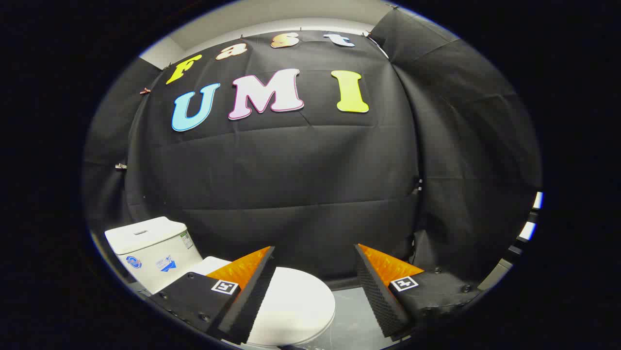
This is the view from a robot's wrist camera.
[request] Could you check if pixel (317,101) is closer to the camera than 0.3 m? Answer in JSON.
[reply] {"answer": false}
[request] Between pixel (289,142) and pixel (432,217), how far is it? Measure in meters. Answer in JSON.
[reply] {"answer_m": 0.807}
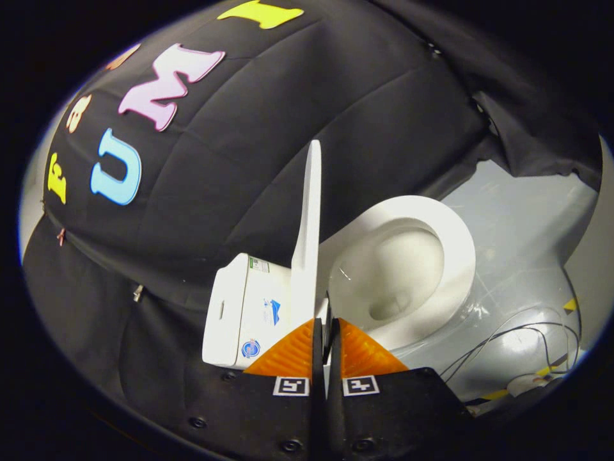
[request] Could you check if pixel (435,183) is closer to the camera than 0.35 m? Answer in JSON.
[reply] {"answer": false}
[request] Between pixel (435,183) and the black cloth wall at (220,178), how far is it? Measure in meters. Answer in JSON.
[reply] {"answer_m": 0.920}
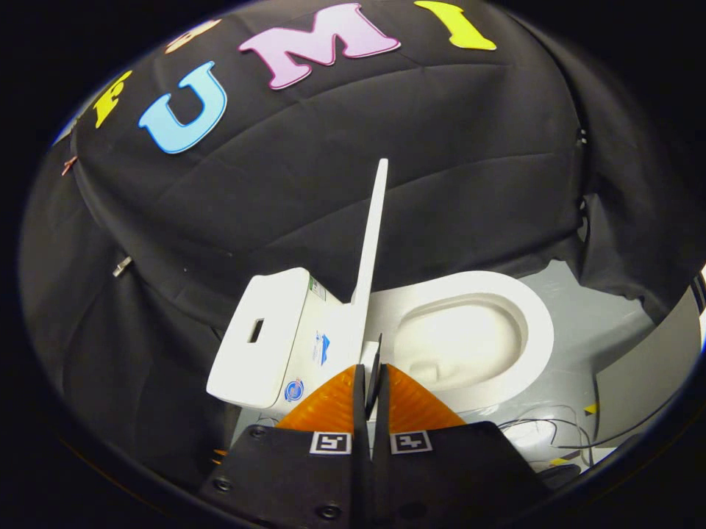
[request] Could you check if the tank at (262,335) is closer to the camera than 0.3 m? Answer in JSON.
[reply] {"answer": false}
[request] Between the tank at (262,335) and pixel (276,283), how far is it? Measure in meters. Answer in JSON.
[reply] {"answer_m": 0.191}
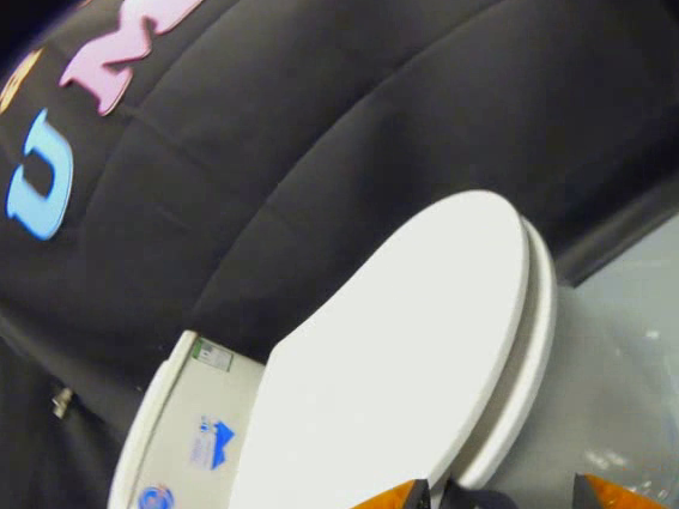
[request] Could you check if pixel (636,91) is closer to the camera than 0.3 m? Answer in JSON.
[reply] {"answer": false}
[request] Between pixel (590,192) and pixel (212,480), how far is it? Measure in meters. Answer in JSON.
[reply] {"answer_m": 0.874}
